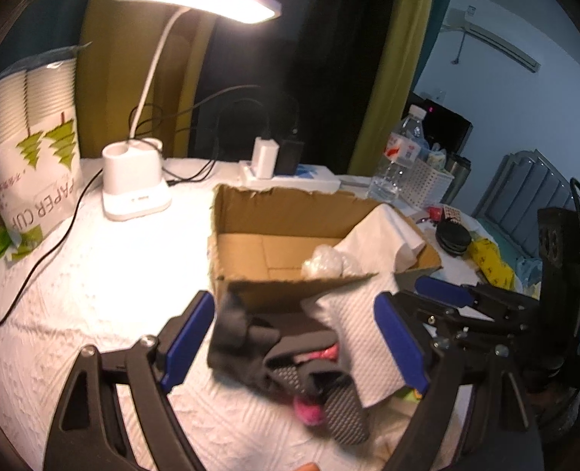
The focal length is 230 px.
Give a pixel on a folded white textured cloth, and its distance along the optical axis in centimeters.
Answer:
[363, 345], 16.6 centimeters

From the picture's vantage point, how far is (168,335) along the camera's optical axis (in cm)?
7.6

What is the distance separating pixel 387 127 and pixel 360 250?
3.083ft

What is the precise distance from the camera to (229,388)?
153 mm

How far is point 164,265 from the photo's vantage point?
0.22 meters

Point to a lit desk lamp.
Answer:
(136,185)

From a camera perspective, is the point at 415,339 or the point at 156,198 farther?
the point at 156,198

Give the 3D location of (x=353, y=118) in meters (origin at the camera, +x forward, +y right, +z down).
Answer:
(0.969, 0.295, -0.547)

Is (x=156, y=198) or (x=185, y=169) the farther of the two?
(x=185, y=169)

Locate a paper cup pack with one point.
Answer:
[31, 155]

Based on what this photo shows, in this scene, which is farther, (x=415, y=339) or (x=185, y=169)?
(x=185, y=169)

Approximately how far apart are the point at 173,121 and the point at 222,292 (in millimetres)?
462

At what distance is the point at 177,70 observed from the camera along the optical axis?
0.36m

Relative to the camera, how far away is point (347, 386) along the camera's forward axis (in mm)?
135

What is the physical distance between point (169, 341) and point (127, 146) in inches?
11.93

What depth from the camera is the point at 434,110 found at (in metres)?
1.45

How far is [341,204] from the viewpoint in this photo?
1.001 feet

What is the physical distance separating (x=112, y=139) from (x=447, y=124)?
2049 mm

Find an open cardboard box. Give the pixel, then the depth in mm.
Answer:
(294, 212), 291 mm

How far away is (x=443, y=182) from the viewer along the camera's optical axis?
47.7cm

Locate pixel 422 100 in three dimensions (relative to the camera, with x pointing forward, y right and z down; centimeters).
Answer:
(137.5, 103.2, -104.8)
